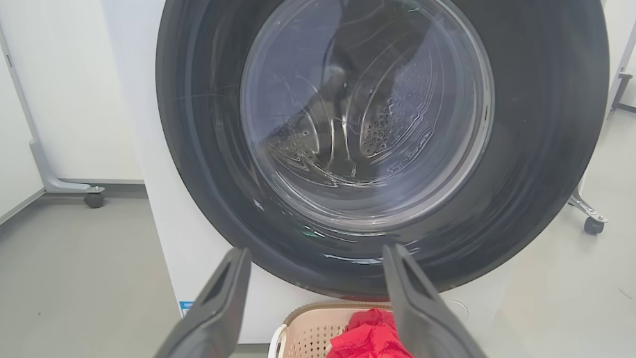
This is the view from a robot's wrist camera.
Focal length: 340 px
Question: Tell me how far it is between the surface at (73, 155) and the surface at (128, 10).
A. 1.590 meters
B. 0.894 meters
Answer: B.

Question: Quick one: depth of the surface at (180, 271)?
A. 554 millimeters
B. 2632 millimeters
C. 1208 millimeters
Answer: A.

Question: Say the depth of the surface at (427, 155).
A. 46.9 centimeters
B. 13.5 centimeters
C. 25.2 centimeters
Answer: A.

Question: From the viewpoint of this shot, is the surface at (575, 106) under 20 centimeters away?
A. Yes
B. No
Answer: B.

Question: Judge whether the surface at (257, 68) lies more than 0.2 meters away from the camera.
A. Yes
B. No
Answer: A.

